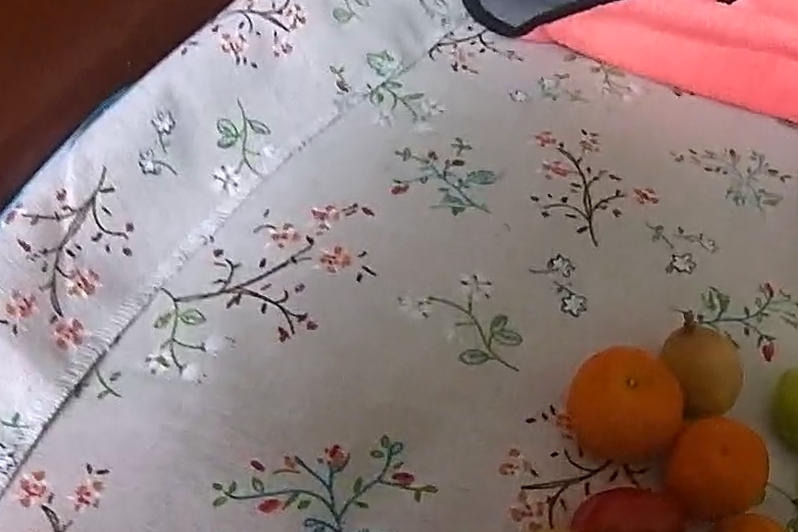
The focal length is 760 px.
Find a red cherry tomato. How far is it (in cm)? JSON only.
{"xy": [637, 524], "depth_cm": 19.4}
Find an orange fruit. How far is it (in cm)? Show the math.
Location: (626, 399)
Edges: (565, 400), (681, 407)
Size in the image = sqrt((681 - 565)^2 + (407 - 400)^2) = 116 px
Actual size ≈ 3.3 cm
Depth = focal length * actual size / size in the image = 760 * 3.3 / 116 = 21.6 cm
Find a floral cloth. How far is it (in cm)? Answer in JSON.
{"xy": [292, 317], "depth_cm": 23.1}
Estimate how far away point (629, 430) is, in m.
0.205
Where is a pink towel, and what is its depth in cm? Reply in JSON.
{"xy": [790, 49], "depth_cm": 32.4}
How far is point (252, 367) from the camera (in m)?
0.220
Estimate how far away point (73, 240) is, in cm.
21.4
